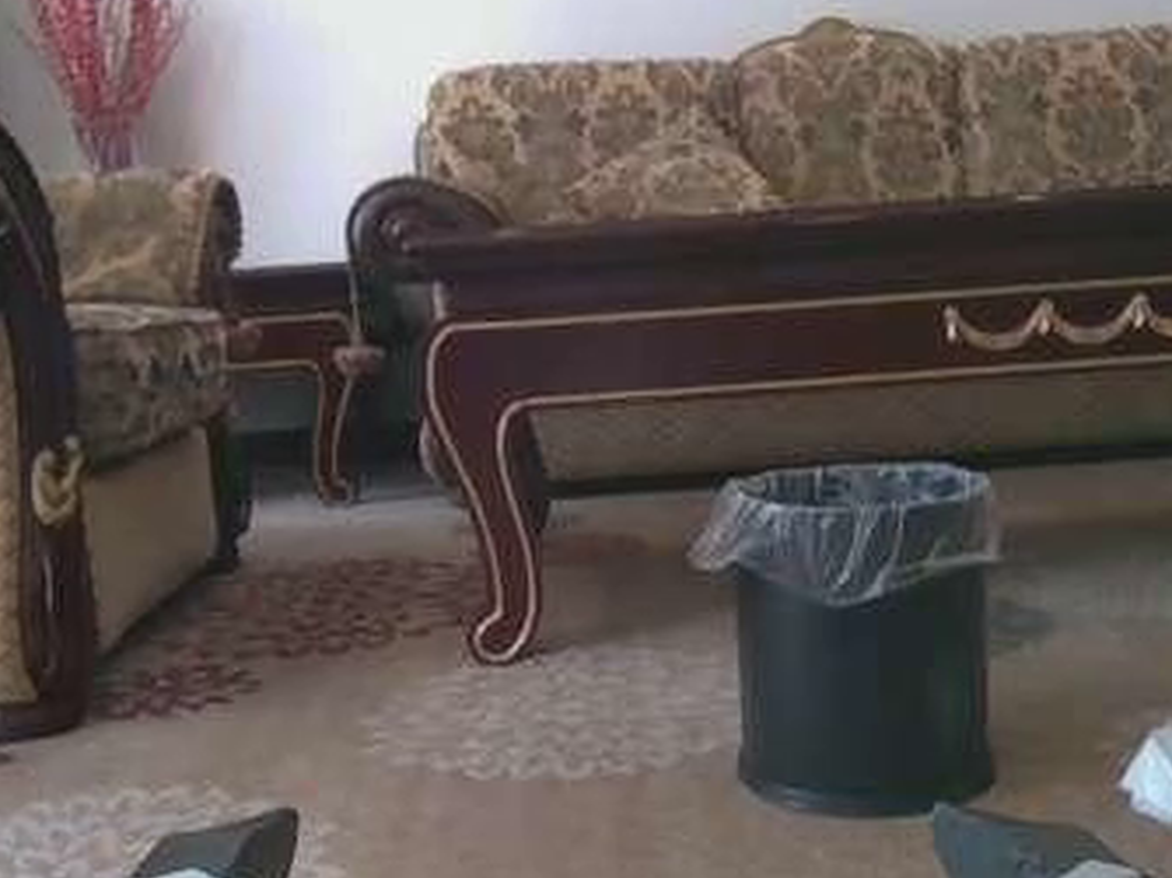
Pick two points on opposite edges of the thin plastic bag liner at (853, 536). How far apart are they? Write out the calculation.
Real size: about 24.3 cm
Opposite edges: (701, 536), (998, 536)
Size in pixels = 998 - 701 = 297 px
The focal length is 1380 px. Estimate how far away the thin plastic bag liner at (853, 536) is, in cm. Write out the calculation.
Depth = focal length * real size / size in pixels = 1380 * 24.3 / 297 = 112.9 cm
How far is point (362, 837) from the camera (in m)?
1.164
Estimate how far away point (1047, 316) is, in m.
1.594
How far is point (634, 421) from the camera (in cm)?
269.0
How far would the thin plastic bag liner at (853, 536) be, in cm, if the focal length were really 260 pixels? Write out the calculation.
Depth = focal length * real size / size in pixels = 260 * 24.3 / 297 = 21.3 cm
